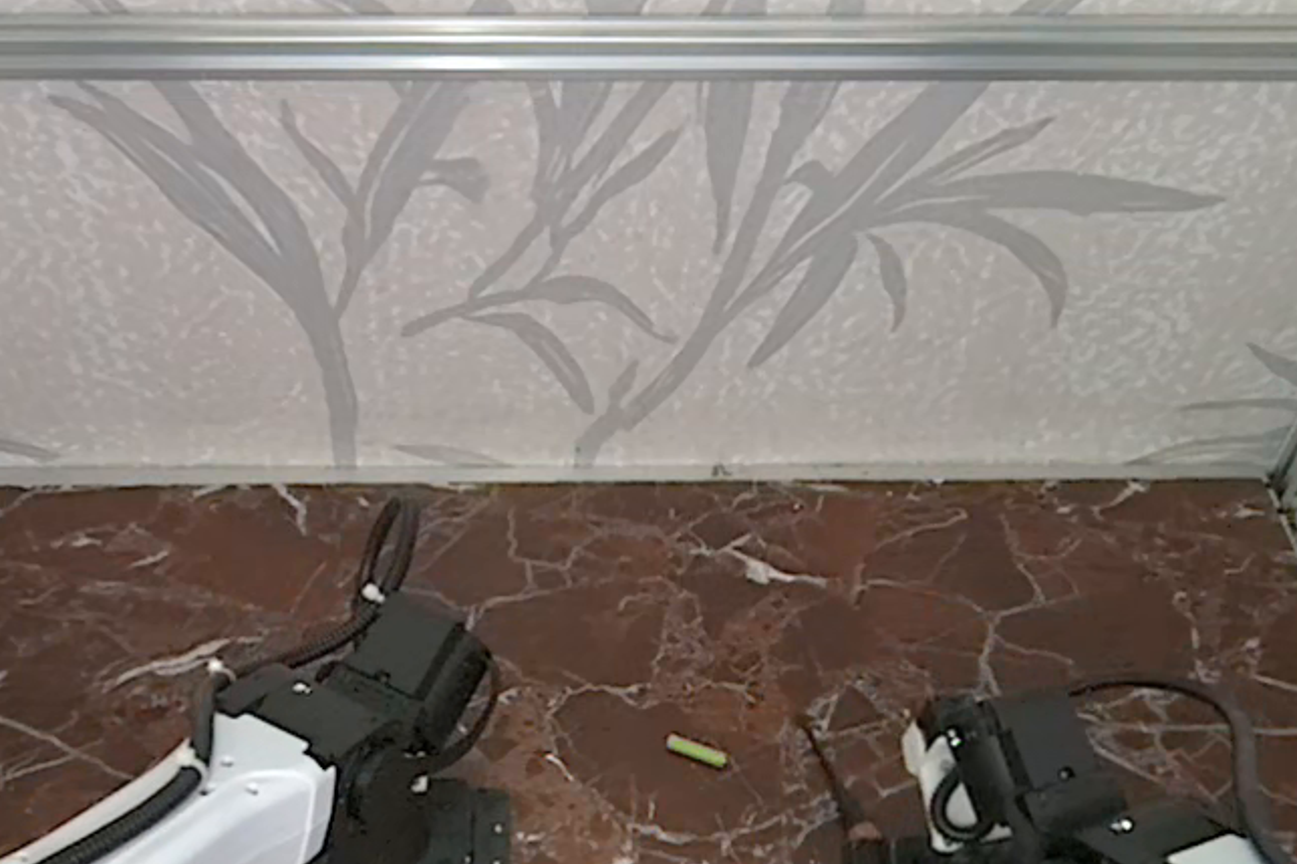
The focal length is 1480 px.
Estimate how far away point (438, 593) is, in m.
1.17
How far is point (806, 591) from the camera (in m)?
1.18
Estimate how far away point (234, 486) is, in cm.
125.4
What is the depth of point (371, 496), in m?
1.24
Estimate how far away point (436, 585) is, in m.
1.18
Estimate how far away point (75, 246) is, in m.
1.11
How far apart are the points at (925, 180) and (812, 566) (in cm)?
30.5
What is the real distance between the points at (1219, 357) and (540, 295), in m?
0.56
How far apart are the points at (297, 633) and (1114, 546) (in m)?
0.66
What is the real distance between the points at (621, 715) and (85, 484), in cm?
50.5
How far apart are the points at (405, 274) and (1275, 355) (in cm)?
70.7
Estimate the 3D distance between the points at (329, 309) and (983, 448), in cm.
57.3
